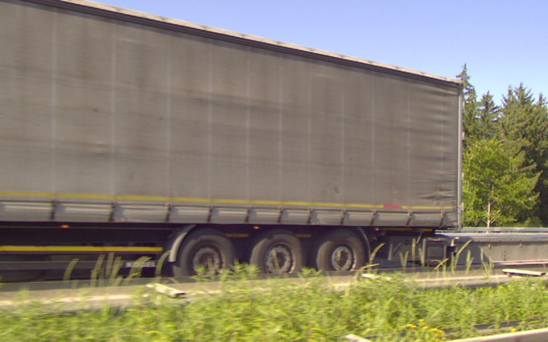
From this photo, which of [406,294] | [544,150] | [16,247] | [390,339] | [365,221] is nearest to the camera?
[390,339]

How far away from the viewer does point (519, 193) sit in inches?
1043

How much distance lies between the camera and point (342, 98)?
31.7 ft

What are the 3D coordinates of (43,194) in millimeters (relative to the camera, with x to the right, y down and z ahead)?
(-3040, 298, 7096)

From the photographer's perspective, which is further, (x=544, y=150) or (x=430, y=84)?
(x=544, y=150)

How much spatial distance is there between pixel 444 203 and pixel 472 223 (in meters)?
0.93

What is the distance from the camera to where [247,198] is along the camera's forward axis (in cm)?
848

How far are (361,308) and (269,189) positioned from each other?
527cm

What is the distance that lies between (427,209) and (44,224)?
22.8 ft

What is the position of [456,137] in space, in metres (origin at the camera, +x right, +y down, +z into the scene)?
(3.74, -0.64, 10.99)

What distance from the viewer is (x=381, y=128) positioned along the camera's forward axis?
394 inches

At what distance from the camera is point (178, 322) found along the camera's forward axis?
307 cm

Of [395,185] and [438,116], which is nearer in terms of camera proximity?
[395,185]

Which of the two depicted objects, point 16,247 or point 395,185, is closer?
point 16,247

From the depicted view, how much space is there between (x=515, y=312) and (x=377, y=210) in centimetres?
583

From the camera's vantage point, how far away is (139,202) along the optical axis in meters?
7.69

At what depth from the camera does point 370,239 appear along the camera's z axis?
1011cm

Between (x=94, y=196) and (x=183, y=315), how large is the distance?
4696mm

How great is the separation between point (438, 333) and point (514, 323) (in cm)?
78

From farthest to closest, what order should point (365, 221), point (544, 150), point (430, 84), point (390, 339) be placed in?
point (544, 150) → point (430, 84) → point (365, 221) → point (390, 339)

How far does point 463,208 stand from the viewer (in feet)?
36.3

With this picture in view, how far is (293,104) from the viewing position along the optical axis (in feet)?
29.7

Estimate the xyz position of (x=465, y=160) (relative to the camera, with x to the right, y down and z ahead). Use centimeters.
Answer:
(400, -20, 1118)
